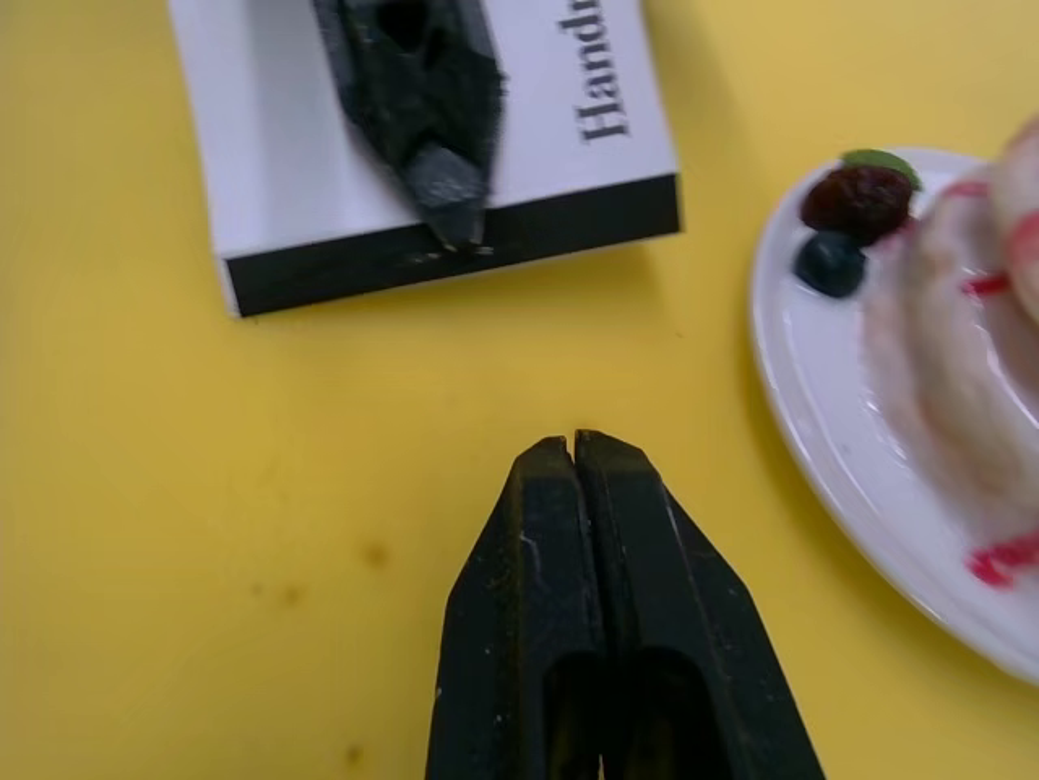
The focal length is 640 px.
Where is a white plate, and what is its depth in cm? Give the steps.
Pixel: (882, 502)
Edges: (769, 223), (984, 655)
Span in the image = sqrt((984 - 769)**2 + (655 - 223)**2) = 483 px
Actual span ~ 8.7 cm
Depth = focal length * actual span / span in the image = 640 * 8.7 / 483 = 11.5 cm
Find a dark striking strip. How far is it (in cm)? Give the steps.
Pixel: (289, 277)
Edges: (233, 288), (677, 203)
Span in the image = sqrt((677 - 233)**2 + (288 - 203)**2) = 452 px
Actual span ~ 8.3 cm
Depth = focal length * actual span / span in the image = 640 * 8.3 / 452 = 11.8 cm
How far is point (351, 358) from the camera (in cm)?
11.6
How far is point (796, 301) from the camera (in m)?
0.124
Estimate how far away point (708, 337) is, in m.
0.129
